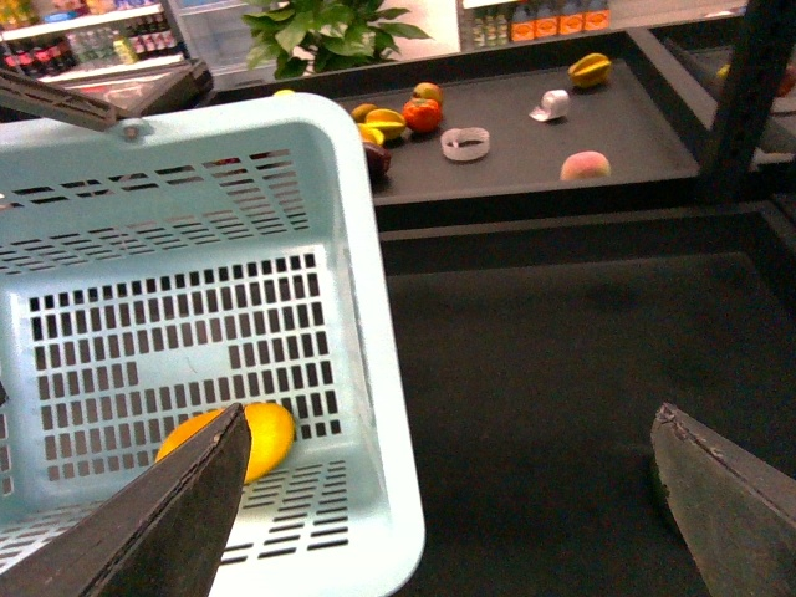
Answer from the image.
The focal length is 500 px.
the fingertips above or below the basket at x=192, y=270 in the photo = Below.
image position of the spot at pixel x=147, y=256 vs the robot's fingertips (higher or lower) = Higher.
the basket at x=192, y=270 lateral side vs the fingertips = Left.
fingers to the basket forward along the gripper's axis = 339 millimeters.
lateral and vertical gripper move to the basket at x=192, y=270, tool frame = Left: 202 millimeters, down: 134 millimeters.
